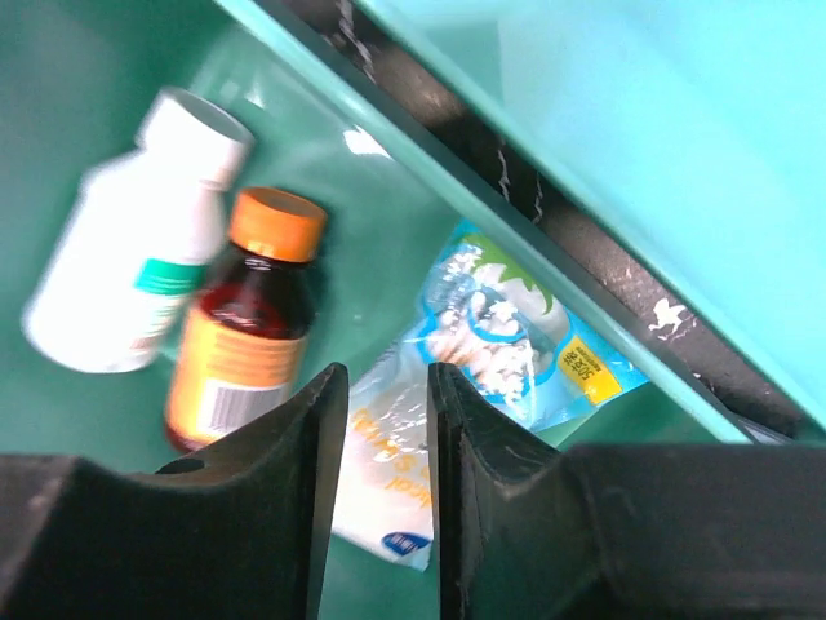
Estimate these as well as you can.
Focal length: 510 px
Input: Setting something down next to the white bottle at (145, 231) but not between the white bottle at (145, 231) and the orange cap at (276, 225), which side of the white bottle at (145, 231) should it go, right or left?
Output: left
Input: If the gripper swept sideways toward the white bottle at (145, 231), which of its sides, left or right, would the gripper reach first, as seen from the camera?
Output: right
